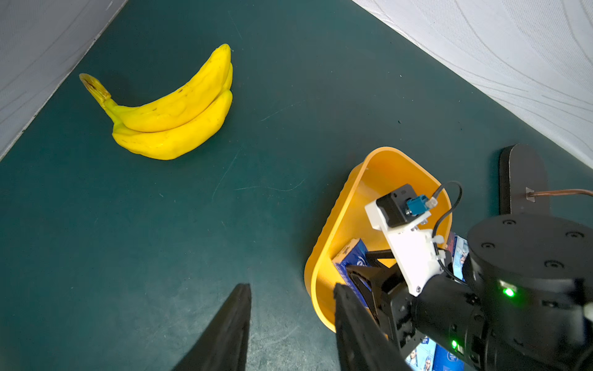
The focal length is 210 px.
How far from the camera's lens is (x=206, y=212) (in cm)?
28.4

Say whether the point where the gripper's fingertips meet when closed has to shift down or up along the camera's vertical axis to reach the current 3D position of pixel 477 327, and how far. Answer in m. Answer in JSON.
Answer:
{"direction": "down", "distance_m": 0.057}

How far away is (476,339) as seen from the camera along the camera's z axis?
16.1 cm

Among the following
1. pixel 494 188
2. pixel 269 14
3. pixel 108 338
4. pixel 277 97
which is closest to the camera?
pixel 108 338

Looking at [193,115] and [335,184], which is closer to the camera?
[193,115]

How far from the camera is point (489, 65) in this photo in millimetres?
442

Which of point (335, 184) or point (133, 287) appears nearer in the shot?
point (133, 287)

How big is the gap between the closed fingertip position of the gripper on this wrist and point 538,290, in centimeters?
14.2

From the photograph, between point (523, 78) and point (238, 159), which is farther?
point (523, 78)

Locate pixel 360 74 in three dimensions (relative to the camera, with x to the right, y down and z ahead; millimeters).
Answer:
(126, -189, 392)

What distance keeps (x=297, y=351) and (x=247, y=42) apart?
17.49 inches

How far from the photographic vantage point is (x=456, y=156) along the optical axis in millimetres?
419

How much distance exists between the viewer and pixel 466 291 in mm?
187

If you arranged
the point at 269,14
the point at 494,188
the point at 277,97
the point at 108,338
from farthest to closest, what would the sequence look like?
the point at 494,188
the point at 269,14
the point at 277,97
the point at 108,338

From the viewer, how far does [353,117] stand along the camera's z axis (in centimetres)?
37.2

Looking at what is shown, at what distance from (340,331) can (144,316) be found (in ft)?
0.88

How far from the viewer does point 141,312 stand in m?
0.25

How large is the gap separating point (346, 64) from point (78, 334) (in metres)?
0.52

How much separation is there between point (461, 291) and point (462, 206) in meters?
0.28

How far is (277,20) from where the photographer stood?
367mm

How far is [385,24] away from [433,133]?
0.770 feet

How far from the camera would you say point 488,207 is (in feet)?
1.37

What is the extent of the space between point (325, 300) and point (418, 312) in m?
0.12

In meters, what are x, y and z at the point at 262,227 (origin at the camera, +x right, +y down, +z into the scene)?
(-0.045, 0.062, 0.299)

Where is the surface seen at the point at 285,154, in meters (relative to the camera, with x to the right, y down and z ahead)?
(-0.013, -0.039, 0.327)

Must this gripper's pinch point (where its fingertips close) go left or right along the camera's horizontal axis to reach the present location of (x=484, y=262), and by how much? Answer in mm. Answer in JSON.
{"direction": "right", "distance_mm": 128}

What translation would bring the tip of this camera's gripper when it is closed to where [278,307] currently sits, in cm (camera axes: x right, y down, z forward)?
(-2.1, 11.3, 19.0)
